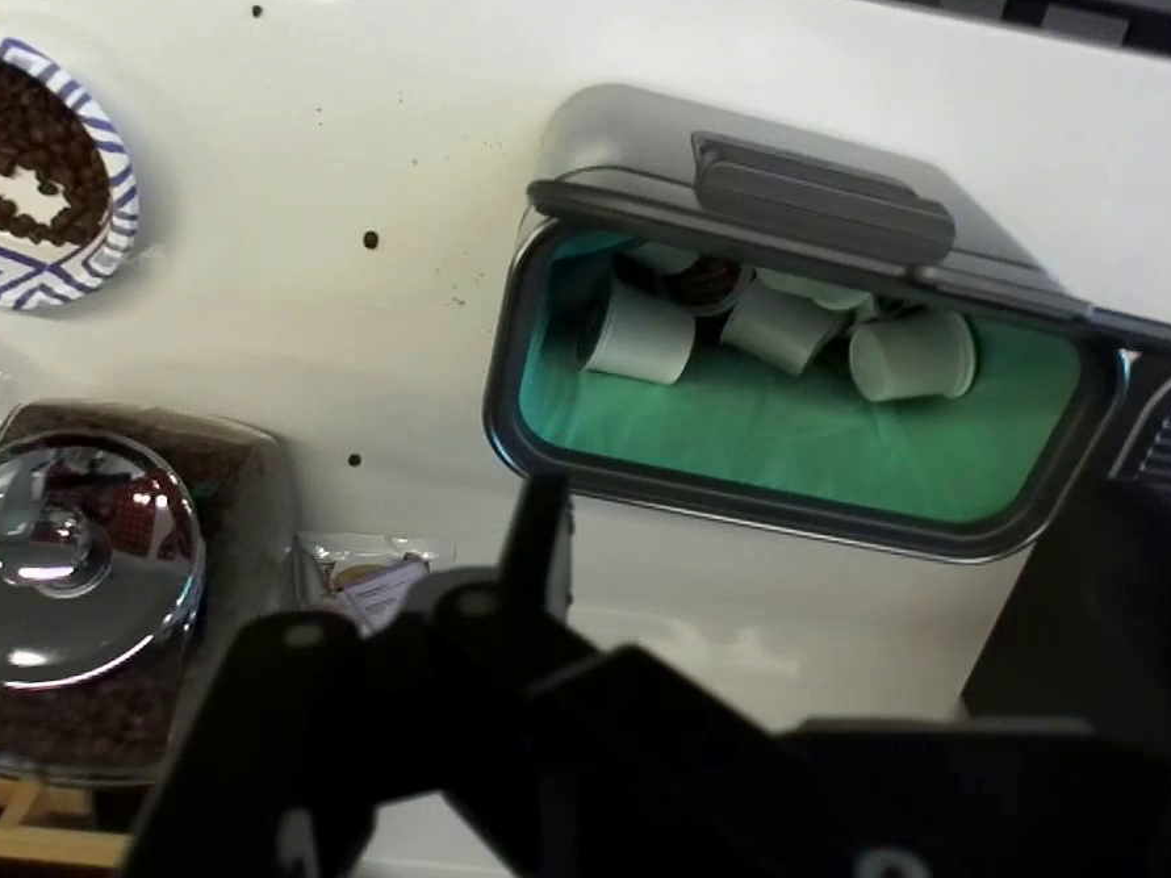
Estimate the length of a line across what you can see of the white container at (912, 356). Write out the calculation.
True size ≈ 6.1 cm
Edge pixels: (848, 358), (975, 352)
Size in the image = √((975 - 848)² + (358 - 352)²) = 127 px
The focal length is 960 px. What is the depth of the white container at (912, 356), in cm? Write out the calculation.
Depth = focal length × true size / size in the image = 960 × 6.1 / 127 = 46.1 cm
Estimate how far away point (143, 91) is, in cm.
51.5
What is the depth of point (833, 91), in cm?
52.5
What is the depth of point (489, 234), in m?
0.561
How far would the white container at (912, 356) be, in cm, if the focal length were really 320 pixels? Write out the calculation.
Depth = focal length × true size / size in the image = 320 × 6.1 / 127 = 15.4 cm
